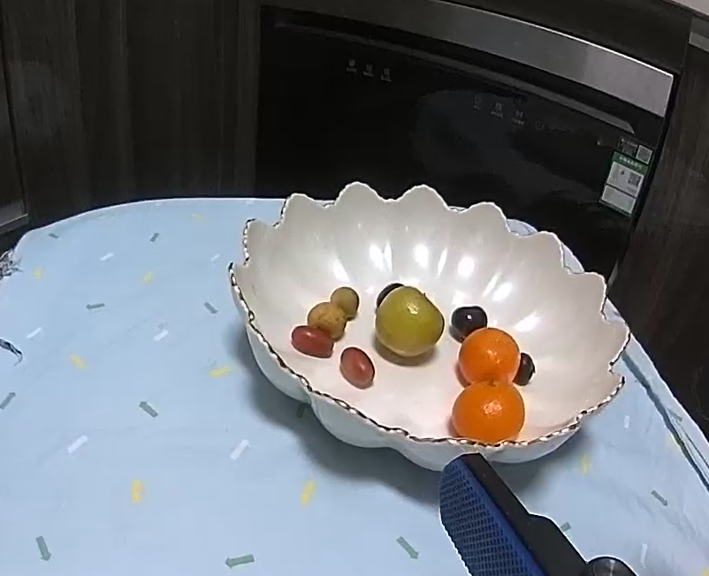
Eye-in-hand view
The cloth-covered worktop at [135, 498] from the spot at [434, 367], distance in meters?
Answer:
0.222 m
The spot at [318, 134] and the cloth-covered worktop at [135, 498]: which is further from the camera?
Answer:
The spot at [318, 134]
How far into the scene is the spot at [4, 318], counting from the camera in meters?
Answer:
0.346 m
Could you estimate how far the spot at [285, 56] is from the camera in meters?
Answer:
0.765 m
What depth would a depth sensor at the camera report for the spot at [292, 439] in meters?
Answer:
0.318 m
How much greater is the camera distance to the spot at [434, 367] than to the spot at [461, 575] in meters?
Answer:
0.125 m
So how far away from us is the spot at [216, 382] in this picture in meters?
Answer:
0.346 m
